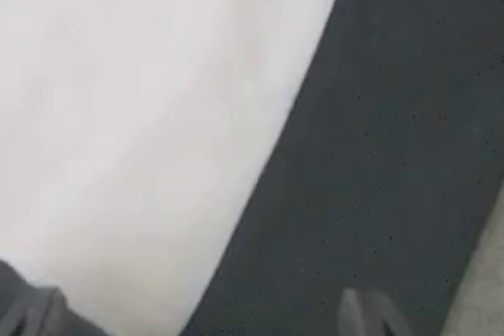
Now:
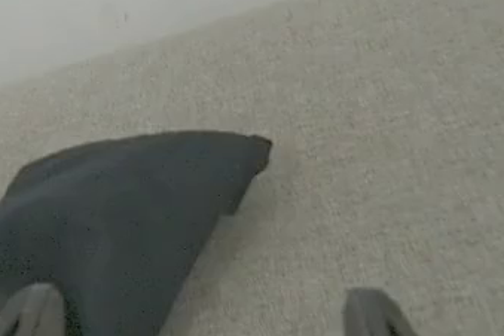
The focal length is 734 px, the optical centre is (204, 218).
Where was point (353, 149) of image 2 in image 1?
out of view
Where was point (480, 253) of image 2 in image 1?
out of view
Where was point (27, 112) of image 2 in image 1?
out of view
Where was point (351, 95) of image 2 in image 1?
out of view
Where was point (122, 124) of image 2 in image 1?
out of view
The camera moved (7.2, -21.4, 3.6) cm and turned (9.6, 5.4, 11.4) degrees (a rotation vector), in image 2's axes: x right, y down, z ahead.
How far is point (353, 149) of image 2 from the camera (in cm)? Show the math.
Match in image 1: out of view, so can't triangulate
Depth by eye: about 26.5 cm
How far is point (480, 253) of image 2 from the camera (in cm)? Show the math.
Match in image 1: out of view, so can't triangulate
Depth by eye: about 22.4 cm
